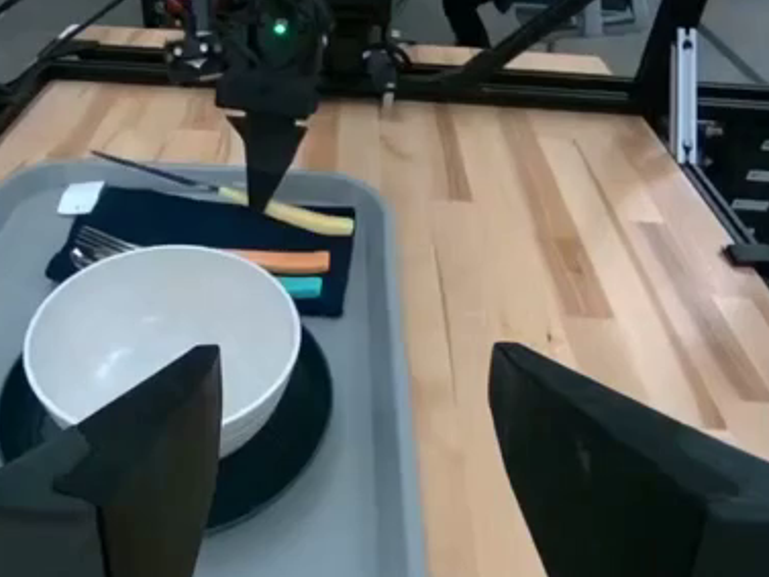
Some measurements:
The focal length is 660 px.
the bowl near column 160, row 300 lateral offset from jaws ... Left: 0.103 meters
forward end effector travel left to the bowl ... 0.296 meters
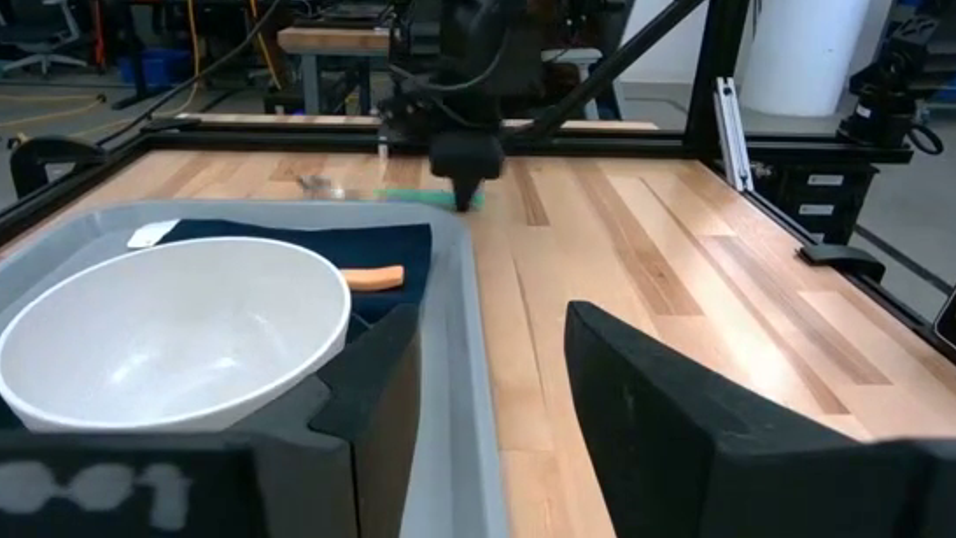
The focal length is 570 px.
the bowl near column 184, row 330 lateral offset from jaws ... Left: 0.157 meters
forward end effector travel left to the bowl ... 0.181 meters
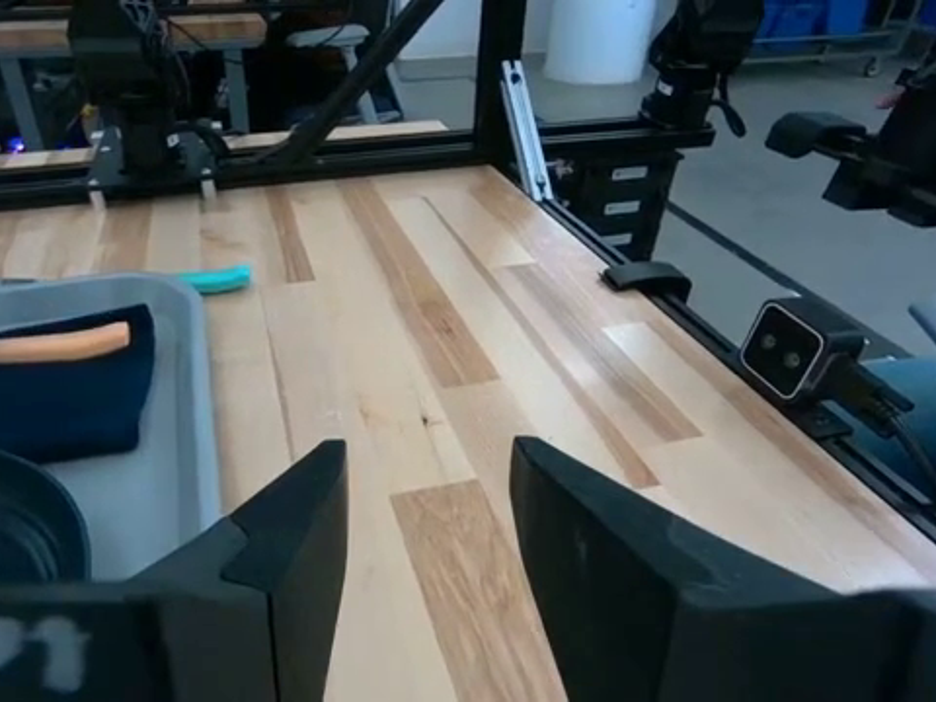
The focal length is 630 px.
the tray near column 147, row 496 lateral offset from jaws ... Left: 0.125 meters
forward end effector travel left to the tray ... 0.173 meters
